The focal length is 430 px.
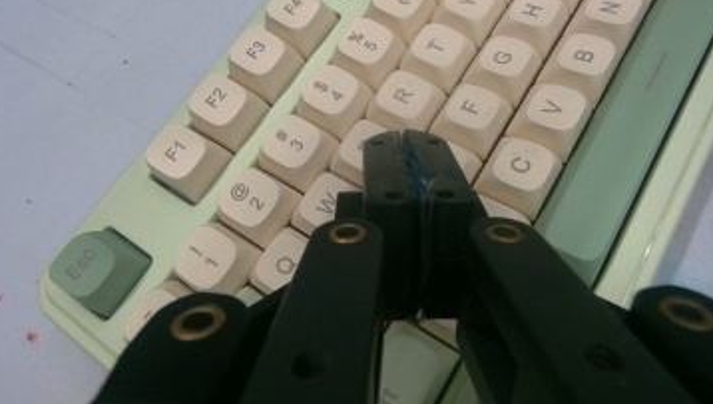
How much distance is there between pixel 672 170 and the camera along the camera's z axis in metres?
0.106

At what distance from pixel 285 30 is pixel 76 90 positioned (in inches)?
4.94

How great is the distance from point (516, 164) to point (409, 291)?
0.045 meters

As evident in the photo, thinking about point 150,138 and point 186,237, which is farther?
point 150,138

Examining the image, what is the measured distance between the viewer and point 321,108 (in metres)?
0.121

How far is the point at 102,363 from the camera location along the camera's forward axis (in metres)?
0.117

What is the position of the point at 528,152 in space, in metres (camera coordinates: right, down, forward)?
(0.044, -0.013, 0.107)

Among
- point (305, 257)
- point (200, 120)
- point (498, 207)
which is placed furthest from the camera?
point (200, 120)

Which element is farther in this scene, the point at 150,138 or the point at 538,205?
the point at 150,138

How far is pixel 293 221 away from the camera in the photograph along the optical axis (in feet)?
0.382

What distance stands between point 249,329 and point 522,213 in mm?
71

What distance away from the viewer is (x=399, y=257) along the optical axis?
85 mm

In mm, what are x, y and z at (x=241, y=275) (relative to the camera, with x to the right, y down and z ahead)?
(-29, 19, 112)

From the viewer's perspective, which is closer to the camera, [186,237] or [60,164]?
[186,237]

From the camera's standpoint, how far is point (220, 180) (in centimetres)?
12.7

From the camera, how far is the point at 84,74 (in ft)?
0.671

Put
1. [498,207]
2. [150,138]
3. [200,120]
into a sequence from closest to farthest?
[498,207] < [200,120] < [150,138]

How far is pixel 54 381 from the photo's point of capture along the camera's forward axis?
0.485 feet

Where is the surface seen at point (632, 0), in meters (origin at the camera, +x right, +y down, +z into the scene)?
(0.078, -0.057, 0.117)

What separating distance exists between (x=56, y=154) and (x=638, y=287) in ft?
0.712

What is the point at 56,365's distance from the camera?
150 millimetres

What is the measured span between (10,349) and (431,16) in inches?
7.16

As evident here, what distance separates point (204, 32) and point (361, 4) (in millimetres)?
90
